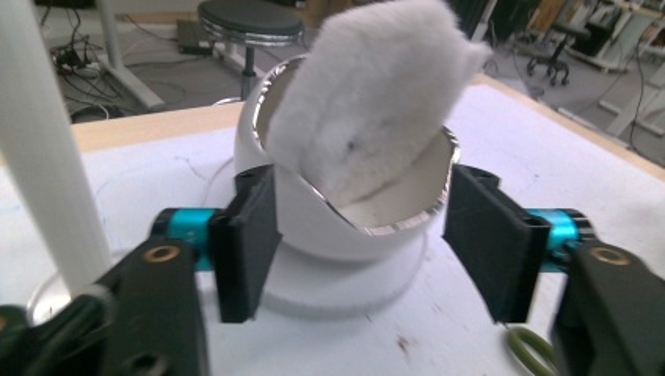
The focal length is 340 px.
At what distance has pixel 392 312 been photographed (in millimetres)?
217

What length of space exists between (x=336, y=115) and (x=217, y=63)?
200.9 cm

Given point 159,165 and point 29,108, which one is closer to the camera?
point 29,108

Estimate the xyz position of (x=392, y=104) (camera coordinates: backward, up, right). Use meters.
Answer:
(-0.177, 0.044, 0.031)

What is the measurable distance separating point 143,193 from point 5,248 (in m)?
0.08

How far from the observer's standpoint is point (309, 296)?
0.651 feet

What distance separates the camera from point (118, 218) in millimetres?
220

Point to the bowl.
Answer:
[345,212]

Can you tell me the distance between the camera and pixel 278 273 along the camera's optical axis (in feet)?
0.67

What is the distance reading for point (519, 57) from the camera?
336.2cm

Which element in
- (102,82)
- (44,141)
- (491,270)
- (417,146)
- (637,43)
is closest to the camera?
(491,270)

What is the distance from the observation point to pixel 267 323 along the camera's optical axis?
194mm

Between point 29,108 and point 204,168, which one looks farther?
point 204,168

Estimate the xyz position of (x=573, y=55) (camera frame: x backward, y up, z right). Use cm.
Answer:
(-360.2, 141.7, 256.7)

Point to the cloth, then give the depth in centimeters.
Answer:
[377, 94], 15.8 centimeters

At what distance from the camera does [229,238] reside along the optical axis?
2.97 inches

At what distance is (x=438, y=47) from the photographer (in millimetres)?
154

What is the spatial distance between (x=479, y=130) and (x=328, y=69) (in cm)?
37.2

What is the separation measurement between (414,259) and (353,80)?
146mm
